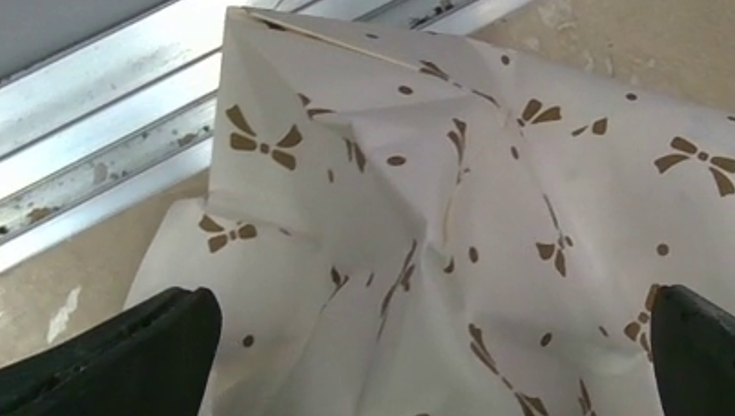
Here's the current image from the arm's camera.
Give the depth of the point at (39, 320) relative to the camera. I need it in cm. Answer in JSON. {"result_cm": 20.4}
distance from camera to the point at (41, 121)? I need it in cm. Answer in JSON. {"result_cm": 23.2}
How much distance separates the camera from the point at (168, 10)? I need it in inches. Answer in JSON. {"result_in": 9.3}
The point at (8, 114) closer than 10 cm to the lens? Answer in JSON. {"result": false}
